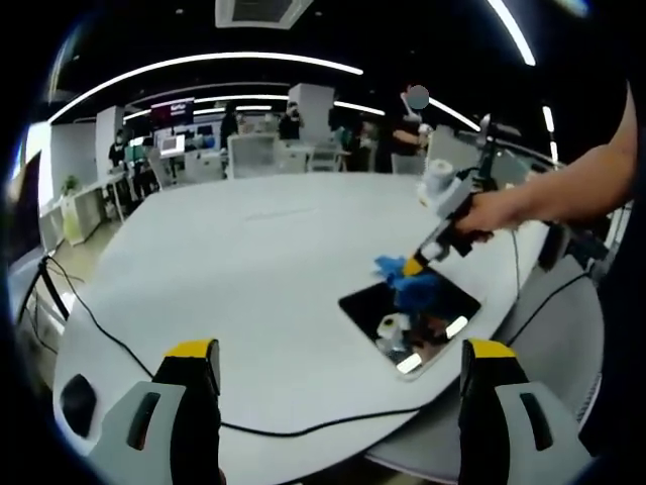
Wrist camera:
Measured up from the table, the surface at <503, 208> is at 0.187 meters.
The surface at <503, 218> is 0.173 meters above the table.
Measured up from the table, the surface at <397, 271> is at 0.025 meters.
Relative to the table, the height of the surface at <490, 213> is 0.173 meters.
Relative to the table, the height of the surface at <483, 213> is 0.169 meters.
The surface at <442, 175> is 0.205 meters above the table.
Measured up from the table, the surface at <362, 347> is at 0.000 meters.
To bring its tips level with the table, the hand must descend 0.127 meters.
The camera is 0.232 meters above the table.
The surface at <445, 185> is 0.191 meters above the table.
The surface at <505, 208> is 0.188 meters above the table.
